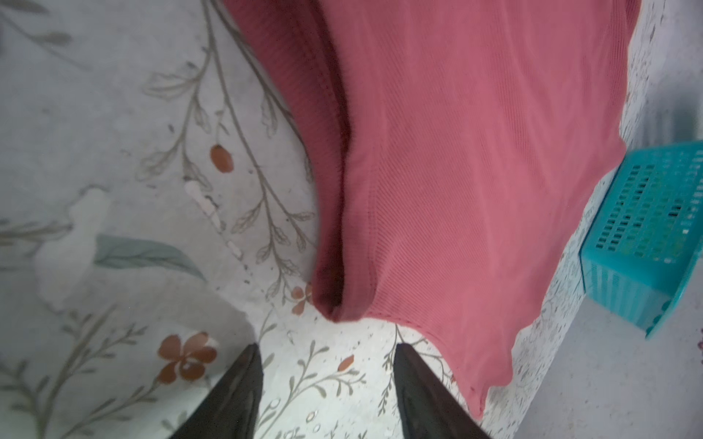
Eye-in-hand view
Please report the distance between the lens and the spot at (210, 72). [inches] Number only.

2.7

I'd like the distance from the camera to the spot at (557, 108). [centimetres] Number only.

19.1

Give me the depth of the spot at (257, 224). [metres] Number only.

0.086

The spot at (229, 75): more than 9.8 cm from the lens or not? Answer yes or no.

No.

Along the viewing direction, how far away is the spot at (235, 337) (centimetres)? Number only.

9.2

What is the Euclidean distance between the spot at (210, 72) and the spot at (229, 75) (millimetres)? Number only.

5

